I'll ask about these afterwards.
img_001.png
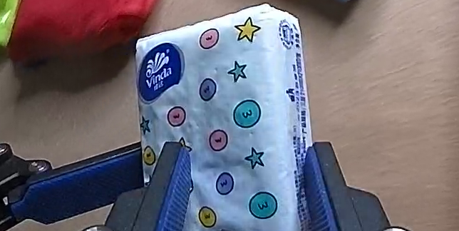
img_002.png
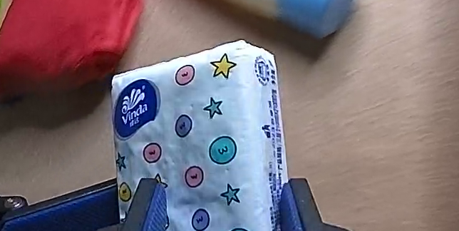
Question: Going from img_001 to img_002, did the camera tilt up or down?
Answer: Up.

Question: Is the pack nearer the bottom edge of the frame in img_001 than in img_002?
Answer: No.

